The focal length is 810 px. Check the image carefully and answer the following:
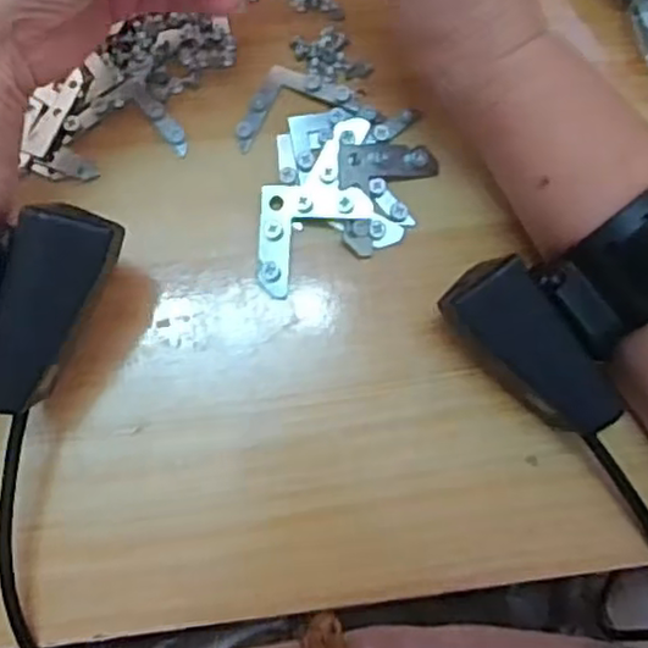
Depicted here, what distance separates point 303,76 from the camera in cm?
34.2

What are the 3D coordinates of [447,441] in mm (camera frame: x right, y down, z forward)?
(47, 44, 323)

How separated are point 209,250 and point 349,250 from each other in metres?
0.058

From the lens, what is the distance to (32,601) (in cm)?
30.2

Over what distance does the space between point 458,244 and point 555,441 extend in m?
0.086

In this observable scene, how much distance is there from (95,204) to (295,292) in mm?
91

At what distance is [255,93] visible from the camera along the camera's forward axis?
342mm

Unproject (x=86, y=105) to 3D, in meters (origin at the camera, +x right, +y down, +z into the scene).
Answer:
(-0.102, -0.094, 0.334)

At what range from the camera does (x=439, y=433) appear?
323 mm

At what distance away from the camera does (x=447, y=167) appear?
34.5cm

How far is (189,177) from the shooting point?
1.099ft

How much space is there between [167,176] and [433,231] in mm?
114

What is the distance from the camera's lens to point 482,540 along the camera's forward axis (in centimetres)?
32.7

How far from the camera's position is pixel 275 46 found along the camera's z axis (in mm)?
347

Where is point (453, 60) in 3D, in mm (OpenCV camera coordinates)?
(46, -95, 282)

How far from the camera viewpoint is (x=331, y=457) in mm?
320

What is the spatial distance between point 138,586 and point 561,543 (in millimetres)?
162
